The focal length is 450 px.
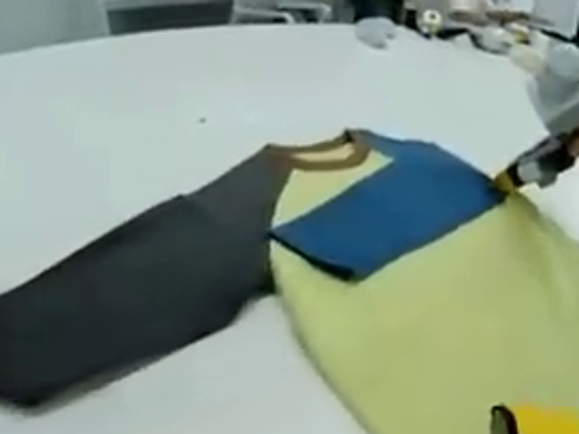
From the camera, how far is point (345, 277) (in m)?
0.349

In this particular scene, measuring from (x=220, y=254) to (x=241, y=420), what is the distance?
0.458 ft

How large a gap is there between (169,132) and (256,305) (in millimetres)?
302

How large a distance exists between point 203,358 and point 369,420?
0.111 metres

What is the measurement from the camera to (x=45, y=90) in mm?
640

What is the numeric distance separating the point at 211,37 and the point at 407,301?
2.882 ft

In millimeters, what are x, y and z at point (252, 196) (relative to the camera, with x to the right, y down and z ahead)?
(-35, -19, 423)

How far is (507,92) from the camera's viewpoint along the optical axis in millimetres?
954

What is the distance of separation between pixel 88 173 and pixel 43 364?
0.250 metres

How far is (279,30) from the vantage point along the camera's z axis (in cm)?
115.3

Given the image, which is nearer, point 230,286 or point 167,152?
point 230,286

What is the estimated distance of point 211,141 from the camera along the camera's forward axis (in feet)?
1.728

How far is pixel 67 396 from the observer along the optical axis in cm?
22.9

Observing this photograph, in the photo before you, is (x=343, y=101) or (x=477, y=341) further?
(x=343, y=101)

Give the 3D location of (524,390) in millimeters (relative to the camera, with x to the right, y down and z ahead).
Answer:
(171, 120, 273)

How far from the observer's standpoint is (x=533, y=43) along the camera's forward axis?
5.867 ft

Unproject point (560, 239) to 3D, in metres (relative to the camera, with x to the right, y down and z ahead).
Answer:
(0.308, 0.025, 0.442)

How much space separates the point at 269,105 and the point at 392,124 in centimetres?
18.4

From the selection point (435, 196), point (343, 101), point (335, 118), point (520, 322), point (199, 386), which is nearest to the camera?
point (199, 386)

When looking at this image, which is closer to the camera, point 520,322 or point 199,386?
point 199,386

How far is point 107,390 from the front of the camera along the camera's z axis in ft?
0.784

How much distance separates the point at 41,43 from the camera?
952 millimetres

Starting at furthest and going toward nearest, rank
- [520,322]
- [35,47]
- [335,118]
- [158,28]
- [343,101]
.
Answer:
[158,28], [35,47], [343,101], [335,118], [520,322]
